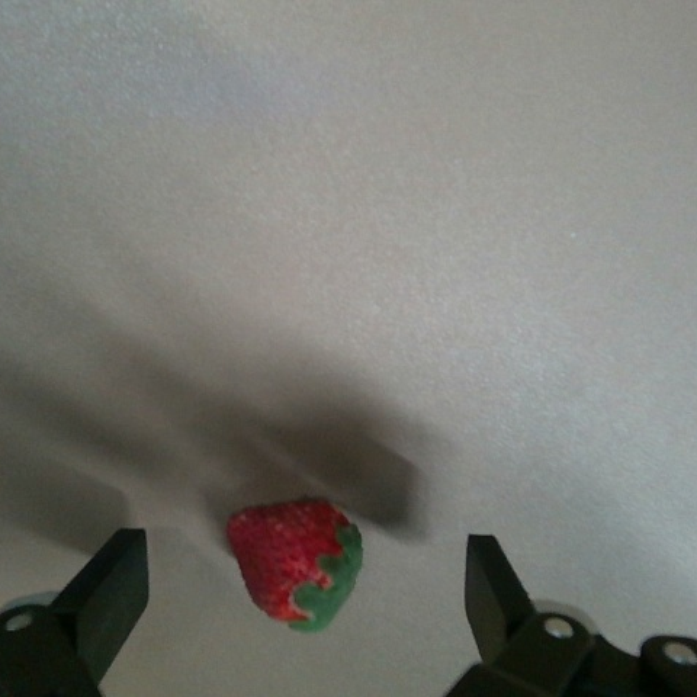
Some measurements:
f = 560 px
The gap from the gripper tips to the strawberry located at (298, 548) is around 1.5 in.
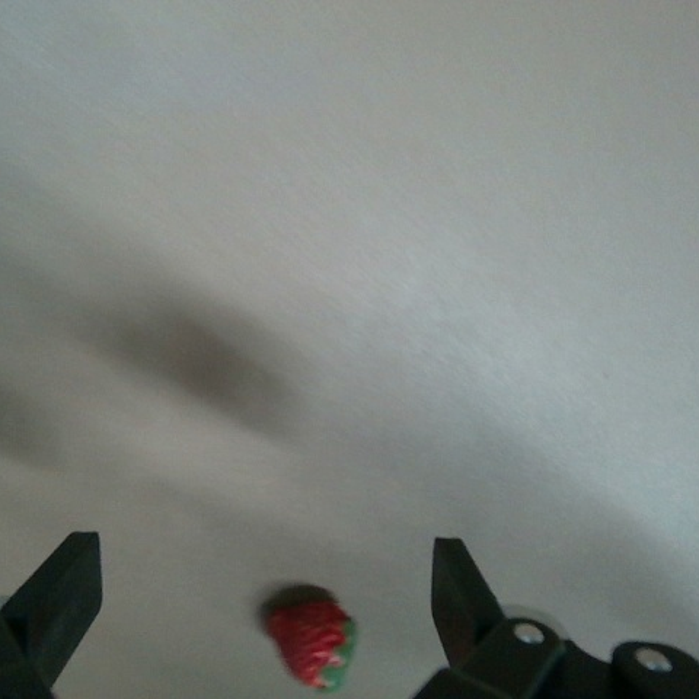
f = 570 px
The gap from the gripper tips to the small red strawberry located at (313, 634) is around 2.7 in.
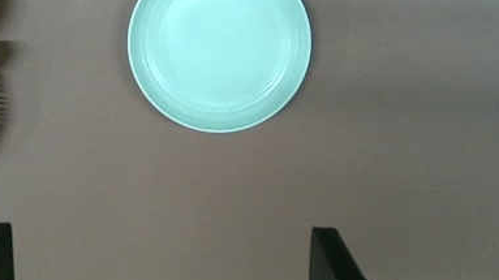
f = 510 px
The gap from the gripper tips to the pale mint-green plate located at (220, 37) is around 16.4 in.
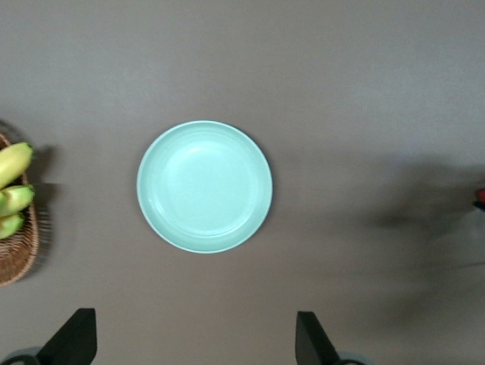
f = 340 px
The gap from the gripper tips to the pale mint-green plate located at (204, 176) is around 14.5 in.
